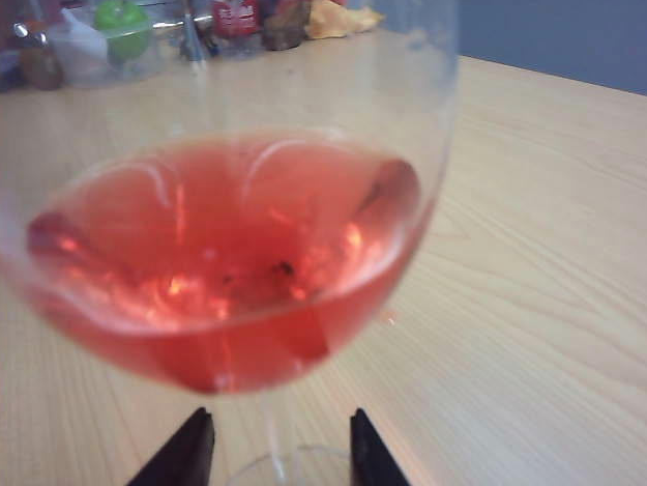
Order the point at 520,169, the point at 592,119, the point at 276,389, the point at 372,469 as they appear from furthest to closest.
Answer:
the point at 592,119 > the point at 520,169 > the point at 276,389 > the point at 372,469

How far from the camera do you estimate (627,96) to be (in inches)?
21.24

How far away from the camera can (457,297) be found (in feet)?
0.863

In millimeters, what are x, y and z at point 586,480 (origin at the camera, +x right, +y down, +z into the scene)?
(96, 86, 171)

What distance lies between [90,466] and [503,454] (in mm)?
164

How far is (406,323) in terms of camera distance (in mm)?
248

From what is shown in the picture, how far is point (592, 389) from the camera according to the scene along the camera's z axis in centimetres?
20.4

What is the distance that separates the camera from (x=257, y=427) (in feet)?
0.660

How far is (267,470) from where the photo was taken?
0.603 ft

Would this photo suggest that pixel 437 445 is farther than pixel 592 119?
No

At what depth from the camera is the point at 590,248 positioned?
11.53 inches

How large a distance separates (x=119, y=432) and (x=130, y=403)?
0.050 feet

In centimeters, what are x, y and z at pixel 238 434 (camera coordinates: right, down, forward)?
(-3.6, 8.0, 19.9)

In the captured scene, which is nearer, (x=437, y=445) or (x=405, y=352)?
(x=437, y=445)

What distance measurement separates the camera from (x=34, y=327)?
269 mm

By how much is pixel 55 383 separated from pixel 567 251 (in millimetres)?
296

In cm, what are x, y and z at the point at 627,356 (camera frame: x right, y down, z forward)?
(14.1, 5.3, 21.8)

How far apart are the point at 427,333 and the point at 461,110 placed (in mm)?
376

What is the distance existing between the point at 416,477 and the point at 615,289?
162 millimetres

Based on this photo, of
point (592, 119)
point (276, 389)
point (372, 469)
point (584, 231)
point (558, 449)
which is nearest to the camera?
point (372, 469)

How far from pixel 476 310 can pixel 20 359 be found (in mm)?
242

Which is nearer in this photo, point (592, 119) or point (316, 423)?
point (316, 423)

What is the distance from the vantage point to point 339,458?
0.186 meters
